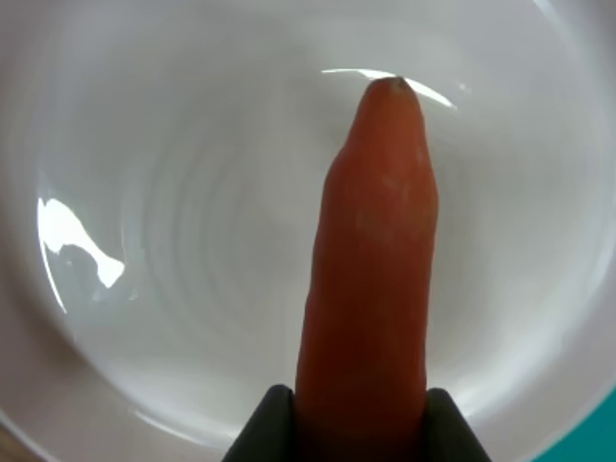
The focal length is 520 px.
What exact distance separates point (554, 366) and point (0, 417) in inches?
6.10

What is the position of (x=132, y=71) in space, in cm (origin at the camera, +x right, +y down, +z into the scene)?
(-3.9, -3.6, 12.1)

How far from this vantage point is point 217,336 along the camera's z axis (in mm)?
152

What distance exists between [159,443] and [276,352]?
0.140 ft

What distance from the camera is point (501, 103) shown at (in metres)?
0.131

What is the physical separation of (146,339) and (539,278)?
11.7cm

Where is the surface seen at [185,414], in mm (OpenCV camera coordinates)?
(-36, 55, 159)

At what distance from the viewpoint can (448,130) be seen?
0.438ft

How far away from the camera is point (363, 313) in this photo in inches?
3.14

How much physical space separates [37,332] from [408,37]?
118 millimetres

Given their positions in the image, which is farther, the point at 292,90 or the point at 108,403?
the point at 108,403

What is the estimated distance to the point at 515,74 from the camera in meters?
0.127

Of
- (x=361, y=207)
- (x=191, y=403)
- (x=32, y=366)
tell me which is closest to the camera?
(x=361, y=207)

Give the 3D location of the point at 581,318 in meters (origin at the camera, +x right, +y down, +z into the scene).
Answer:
(0.086, 0.028, 0.157)

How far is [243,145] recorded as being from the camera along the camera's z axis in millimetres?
131

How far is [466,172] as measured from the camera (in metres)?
0.139

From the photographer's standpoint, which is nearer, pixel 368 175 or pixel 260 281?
pixel 368 175

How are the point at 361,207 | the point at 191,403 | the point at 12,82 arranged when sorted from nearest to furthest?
the point at 361,207
the point at 12,82
the point at 191,403

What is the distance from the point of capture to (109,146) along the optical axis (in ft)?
0.421

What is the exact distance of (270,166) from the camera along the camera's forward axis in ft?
0.440

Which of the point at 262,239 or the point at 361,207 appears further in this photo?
the point at 262,239

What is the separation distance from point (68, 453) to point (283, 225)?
7.9cm

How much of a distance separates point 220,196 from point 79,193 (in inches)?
1.31
